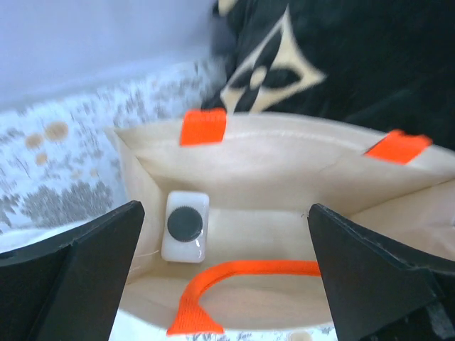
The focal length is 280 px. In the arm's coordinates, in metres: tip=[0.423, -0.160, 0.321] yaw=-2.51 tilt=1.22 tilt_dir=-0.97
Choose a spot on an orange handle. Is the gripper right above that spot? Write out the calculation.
Orange handle: pixel (193, 320)
Going straight down, the gripper lands at: (208, 250)
Error right in the picture: about -0.015 m
Error up in the picture: about -0.065 m
Picture right, in the arm's axes = (cos(yaw), sin(yaw)) = (cos(-2.51), sin(-2.51)) = (-0.807, -0.590)
Picture up, in the arm's axes = (-sin(yaw), cos(yaw)) = (0.590, -0.807)
Move = error right * picture right + error up * picture up = -0.015 * (-0.807, -0.590) + (-0.065) * (0.590, -0.807) = (-0.026, 0.061) m
New position = tip + move = (0.423, -0.160) + (-0.026, 0.061) = (0.397, -0.099) m
Distance to move = sqrt((-0.026)^2 + 0.061^2) = 0.066 m
Lined up (within 0.02 m)? 0.066 >= 0.02, so no
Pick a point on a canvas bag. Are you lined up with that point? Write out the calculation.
Canvas bag: pixel (275, 165)
Going straight down, the gripper lands at: (208, 250)
Error right in the picture: about 0.068 m
Error up in the picture: about 0.078 m
Picture right, in the arm's axes = (cos(yaw), sin(yaw)) = (cos(-2.51), sin(-2.51)) = (-0.807, -0.590)
Picture up, in the arm's axes = (-sin(yaw), cos(yaw)) = (0.590, -0.807)
Move = error right * picture right + error up * picture up = 0.068 * (-0.807, -0.590) + 0.078 * (0.590, -0.807) = (-0.009, -0.103) m
New position = tip + move = (0.423, -0.160) + (-0.009, -0.103) = (0.414, -0.263) m
Distance to move = sqrt((-0.009)^2 + (-0.103)^2) = 0.103 m
Lined up (within 0.02 m)? 0.103 >= 0.02, so no
